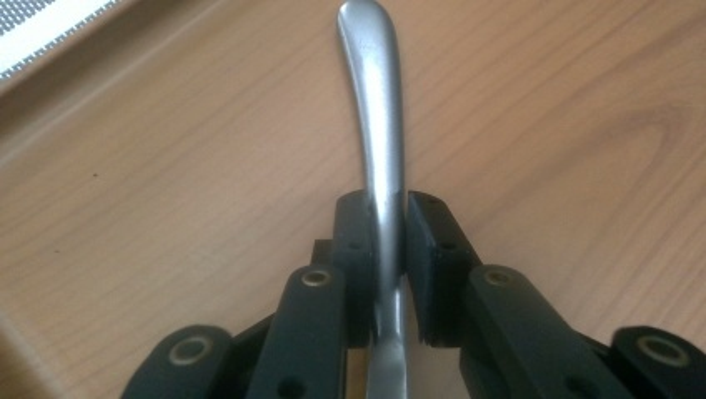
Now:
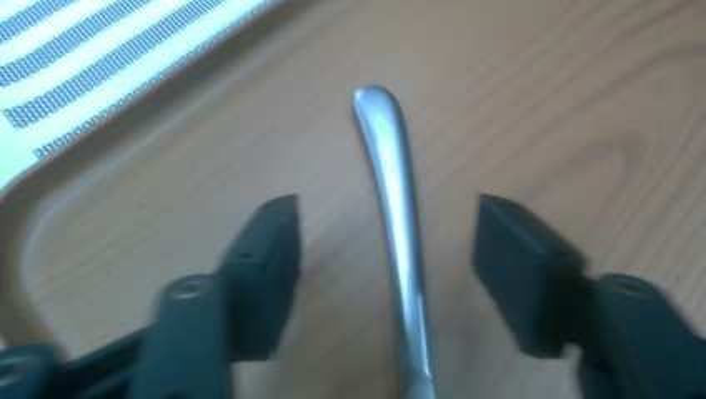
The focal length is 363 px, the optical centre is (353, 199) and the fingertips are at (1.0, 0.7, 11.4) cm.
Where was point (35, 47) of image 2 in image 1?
out of view
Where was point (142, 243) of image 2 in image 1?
[98, 218]
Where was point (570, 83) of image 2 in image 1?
[610, 38]
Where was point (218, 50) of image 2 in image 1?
out of view
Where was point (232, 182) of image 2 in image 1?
[204, 147]
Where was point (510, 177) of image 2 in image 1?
[531, 150]
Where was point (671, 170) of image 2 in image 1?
out of view
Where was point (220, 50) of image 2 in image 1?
out of view
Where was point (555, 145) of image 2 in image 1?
[585, 114]
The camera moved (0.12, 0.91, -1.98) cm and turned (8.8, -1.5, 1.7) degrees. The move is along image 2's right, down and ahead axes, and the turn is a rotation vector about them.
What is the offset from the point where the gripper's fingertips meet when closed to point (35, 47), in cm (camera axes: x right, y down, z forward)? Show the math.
Match in image 1: out of view, so can't triangulate
Depth by eye: about 15.4 cm
Right of the camera = (x - centre x) * depth / focal length = (35 - 353) * 15.4 / 363 = -13.5 cm
Down from the camera = (y - centre y) * depth / focal length = (47 - 199) * 15.4 / 363 = -6.4 cm
From the fingertips = (right, down, depth) - fingertips = (-13.5, -6.4, 15.4) - (1.0, 0.7, 11.4) = (-14.5, -7.1, 4.0) cm
Between the fingers? no
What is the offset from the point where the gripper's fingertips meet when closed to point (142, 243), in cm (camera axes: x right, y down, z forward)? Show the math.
Match in image 1: (98, 218)
Lens distortion: small
Without the rotation = (98, 218) rotated by (-8.8, 1.5, -1.7) degrees = (108, 281)
Parallax in y = 281 - 243 = 38 px
Pixels from centre = 281 - 199 = 82 px
Depth = (focal length * move down - pixels from centre * move ahead) / parallax = (363 * 0.91 - 82 * (-1.98)) / 38 = (330.33 - (-162.36)) / 38 = 492.69 / 38 = 13.0 cm
Right of the camera = (x - centre x) * depth / focal length = (142 - 353) * 13.0 / 363 = -7.6 cm
Down from the camera = (y - centre y) * depth / focal length = (243 - 199) * 13.0 / 363 = 1.6 cm
From the fingertips = (right, down, depth) - fingertips = (-7.6, 1.6, 13.0) - (1.0, 0.7, 11.4) = (-8.6, 0.9, 1.6) cm
Between the fingers? no
